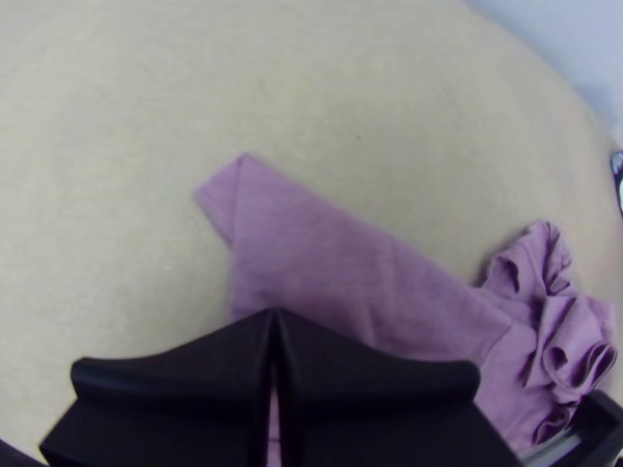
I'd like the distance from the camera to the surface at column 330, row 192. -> 5.6 in
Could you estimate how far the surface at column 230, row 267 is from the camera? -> 4.8 in
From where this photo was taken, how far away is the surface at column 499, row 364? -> 5.6 in
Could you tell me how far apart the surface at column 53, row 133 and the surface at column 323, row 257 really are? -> 6.2 in
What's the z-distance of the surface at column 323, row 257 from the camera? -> 5.0 in
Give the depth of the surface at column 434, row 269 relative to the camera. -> 5.3 in
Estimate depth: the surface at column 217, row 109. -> 5.3 in
